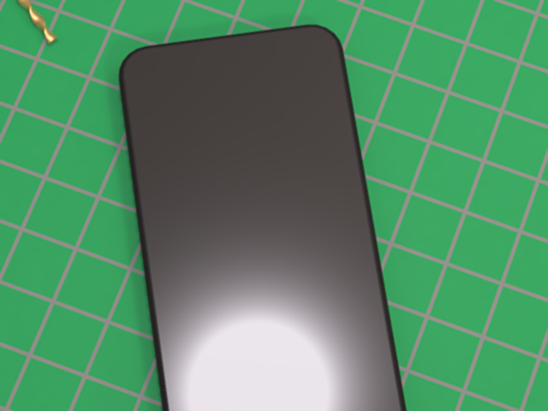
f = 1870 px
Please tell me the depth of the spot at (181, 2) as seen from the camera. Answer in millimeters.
611 millimeters

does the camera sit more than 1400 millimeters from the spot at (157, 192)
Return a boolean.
false

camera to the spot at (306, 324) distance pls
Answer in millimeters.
567 millimeters

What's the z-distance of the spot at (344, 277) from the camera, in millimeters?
572 millimeters

